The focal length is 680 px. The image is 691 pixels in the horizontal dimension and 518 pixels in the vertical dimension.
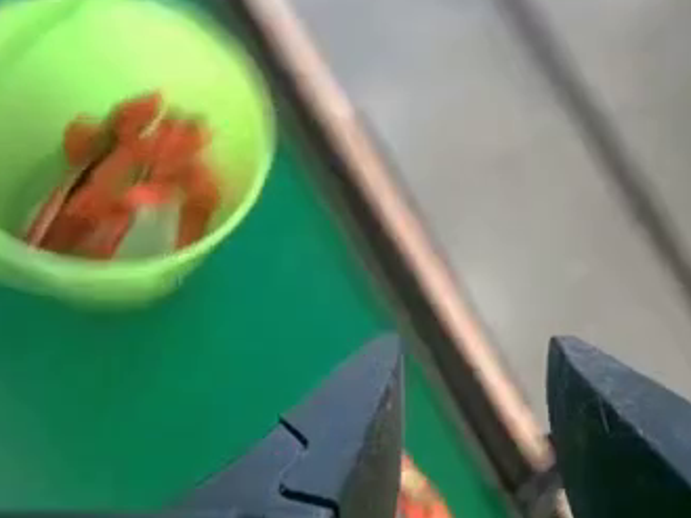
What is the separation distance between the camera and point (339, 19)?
5.180 ft

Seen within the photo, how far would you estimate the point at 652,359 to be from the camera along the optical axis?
59.34 inches

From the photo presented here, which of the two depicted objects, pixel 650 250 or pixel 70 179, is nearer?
pixel 70 179

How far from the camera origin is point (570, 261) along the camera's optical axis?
153.5 centimetres

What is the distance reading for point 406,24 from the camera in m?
1.633

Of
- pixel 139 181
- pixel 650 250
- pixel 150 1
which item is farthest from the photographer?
pixel 650 250

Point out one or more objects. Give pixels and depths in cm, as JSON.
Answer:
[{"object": "lone orange candy", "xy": [427, 516], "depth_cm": 38.8}]

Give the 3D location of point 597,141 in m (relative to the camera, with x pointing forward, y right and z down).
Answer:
(1.688, 0.648, -0.302)

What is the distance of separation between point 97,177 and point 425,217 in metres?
1.127

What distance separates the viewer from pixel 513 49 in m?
1.710

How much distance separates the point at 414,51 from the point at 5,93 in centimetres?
135.7

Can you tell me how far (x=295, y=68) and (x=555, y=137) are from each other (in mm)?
1306

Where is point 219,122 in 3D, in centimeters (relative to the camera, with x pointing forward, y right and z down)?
(37.8, -6.6, -7.3)

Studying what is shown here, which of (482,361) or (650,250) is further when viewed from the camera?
(650,250)

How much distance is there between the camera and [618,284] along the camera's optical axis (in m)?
1.554

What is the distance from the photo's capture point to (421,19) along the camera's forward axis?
1651 millimetres

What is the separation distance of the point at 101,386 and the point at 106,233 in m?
0.084

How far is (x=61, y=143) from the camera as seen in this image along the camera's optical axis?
0.420m
